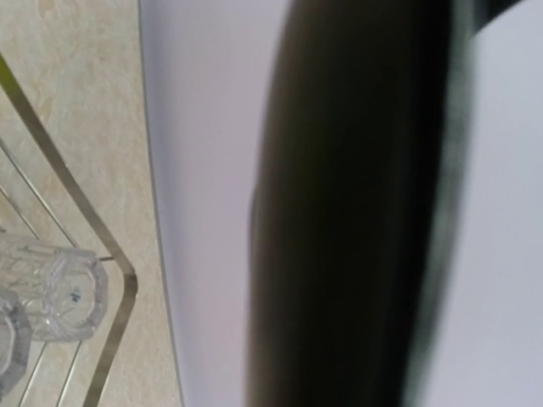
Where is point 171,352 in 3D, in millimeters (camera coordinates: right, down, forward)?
(-153, 238, 663)

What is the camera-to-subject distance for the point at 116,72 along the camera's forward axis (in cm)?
51.6

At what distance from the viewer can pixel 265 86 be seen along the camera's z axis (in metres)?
0.581

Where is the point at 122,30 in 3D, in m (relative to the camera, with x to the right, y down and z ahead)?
(-0.188, -0.225, 0.525)

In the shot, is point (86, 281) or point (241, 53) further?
point (241, 53)

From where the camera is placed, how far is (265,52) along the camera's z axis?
57.1cm

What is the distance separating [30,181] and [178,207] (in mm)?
288

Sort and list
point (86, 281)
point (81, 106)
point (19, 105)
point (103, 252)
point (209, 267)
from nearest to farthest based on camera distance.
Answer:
point (19, 105) → point (86, 281) → point (81, 106) → point (103, 252) → point (209, 267)

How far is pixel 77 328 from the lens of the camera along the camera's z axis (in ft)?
0.898

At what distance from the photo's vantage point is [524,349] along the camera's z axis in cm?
58.0

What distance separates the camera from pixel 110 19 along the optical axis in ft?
1.625

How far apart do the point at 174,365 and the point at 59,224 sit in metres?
0.358

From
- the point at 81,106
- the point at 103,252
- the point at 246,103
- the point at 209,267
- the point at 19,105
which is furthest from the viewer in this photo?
the point at 209,267

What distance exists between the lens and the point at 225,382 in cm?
70.7

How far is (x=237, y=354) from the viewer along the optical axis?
2.253 ft

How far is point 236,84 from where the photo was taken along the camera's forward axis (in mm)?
589

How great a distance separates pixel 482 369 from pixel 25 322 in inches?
24.79

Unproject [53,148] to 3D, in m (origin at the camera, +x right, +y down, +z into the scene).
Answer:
(-0.139, -0.036, 0.263)

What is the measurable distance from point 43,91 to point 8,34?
0.219 feet

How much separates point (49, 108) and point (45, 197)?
89 mm

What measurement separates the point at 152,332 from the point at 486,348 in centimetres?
49.9

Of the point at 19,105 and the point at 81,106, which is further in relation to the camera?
the point at 81,106

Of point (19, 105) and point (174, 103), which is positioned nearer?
point (19, 105)
